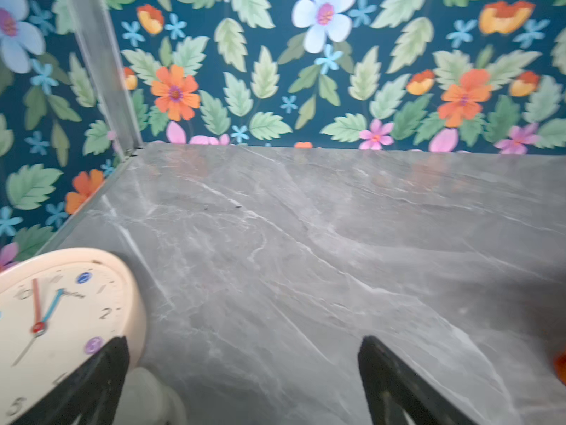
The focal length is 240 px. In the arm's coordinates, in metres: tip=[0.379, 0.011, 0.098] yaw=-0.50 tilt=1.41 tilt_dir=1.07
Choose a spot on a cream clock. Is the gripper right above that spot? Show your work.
Cream clock: pixel (22, 330)
Spot straight below the gripper: (248, 423)
Gap right in the picture ~ -0.163 m
Gap up in the picture ~ 0.043 m
Picture right, in the arm's axes = (cos(yaw), sin(yaw)) = (cos(-0.50), sin(-0.50)) = (0.878, -0.479)
Picture up, in the arm's axes = (-sin(yaw), cos(yaw)) = (0.479, 0.878)
Move = gap right * picture right + gap up * picture up = -0.163 * (0.878, -0.479) + 0.043 * (0.479, 0.878) = (-0.123, 0.116) m
New position = tip + move = (0.379, 0.011) + (-0.123, 0.116) = (0.256, 0.127) m
Distance to move = sqrt((-0.123)**2 + 0.116**2) = 0.169 m
Lined up (within 0.02 m)? 0.169 >= 0.02, so no
